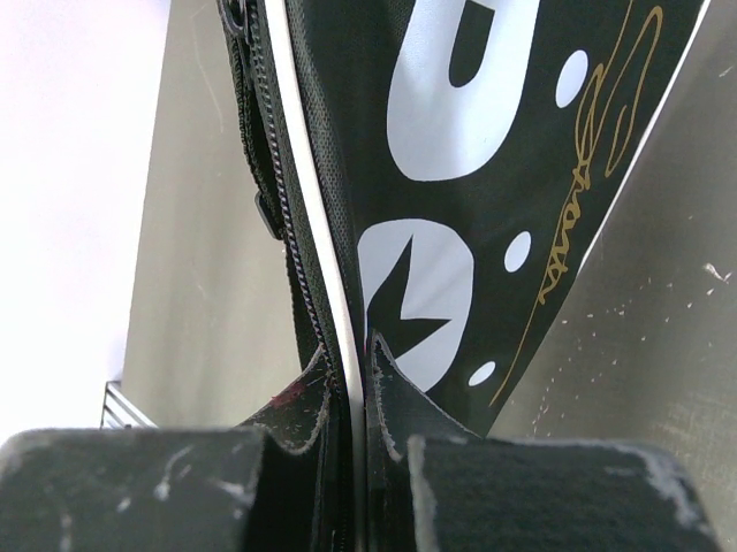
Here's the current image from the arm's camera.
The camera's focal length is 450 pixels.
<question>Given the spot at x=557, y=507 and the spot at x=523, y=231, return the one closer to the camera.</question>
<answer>The spot at x=557, y=507</answer>
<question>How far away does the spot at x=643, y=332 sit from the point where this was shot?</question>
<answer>Roughly 0.252 m</answer>
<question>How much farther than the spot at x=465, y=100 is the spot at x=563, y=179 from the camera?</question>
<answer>Roughly 0.065 m</answer>
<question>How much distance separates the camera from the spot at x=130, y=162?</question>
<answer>Roughly 0.770 m</answer>
